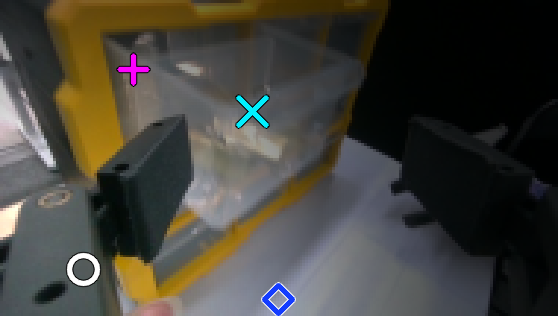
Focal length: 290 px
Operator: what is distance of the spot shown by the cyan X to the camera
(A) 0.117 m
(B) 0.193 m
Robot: A
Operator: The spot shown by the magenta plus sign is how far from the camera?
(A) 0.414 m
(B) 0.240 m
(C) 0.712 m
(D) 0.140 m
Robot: D
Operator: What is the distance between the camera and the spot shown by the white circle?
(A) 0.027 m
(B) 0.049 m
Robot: B
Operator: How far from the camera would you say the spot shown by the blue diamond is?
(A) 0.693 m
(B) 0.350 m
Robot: B
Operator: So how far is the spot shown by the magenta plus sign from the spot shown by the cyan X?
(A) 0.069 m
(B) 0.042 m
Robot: A
